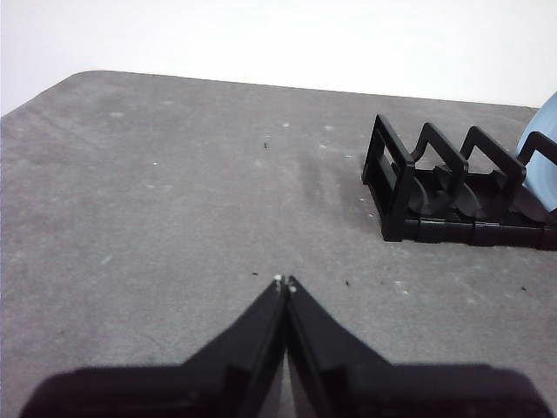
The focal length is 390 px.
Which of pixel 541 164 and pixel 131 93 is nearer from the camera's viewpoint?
pixel 541 164

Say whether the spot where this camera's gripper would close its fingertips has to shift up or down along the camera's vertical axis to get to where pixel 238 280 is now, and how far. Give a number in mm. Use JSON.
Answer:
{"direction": "down", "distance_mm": 28}

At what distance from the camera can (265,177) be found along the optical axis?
445mm

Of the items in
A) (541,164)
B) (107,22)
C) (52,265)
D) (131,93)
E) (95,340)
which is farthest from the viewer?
(107,22)

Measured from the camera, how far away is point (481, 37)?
717 millimetres

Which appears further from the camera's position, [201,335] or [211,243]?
[211,243]

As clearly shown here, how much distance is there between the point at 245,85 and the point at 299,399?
699mm

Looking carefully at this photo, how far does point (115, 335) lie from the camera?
0.25m

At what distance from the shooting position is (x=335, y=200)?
1.366ft

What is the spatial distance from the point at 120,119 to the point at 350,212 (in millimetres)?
344

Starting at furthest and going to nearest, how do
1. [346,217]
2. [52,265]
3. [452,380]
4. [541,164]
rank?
[541,164] → [346,217] → [52,265] → [452,380]

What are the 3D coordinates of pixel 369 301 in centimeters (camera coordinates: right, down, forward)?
(6.4, 6.9, 29.8)

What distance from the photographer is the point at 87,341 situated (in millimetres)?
245

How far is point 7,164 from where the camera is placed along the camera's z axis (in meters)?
0.41

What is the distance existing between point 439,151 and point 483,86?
0.48 meters

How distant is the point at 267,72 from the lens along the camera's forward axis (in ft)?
2.45

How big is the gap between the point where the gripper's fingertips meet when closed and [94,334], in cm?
17.5

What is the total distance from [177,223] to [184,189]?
61 millimetres

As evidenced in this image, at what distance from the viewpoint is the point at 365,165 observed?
1.501 feet

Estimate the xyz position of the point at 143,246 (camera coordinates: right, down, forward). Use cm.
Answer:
(-11.6, 3.0, 32.5)

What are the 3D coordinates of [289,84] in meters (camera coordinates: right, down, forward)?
(0.008, -0.239, 0.759)

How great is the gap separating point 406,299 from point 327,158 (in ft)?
0.80

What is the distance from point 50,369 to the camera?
22.7cm

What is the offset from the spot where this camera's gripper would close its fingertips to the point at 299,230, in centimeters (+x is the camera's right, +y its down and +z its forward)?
(1.4, -0.8, 23.3)

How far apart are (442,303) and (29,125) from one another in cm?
50.9

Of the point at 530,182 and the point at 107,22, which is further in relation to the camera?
the point at 107,22

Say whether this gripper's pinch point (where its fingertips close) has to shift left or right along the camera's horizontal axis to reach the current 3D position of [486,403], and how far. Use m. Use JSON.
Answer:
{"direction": "right", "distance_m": 0.026}
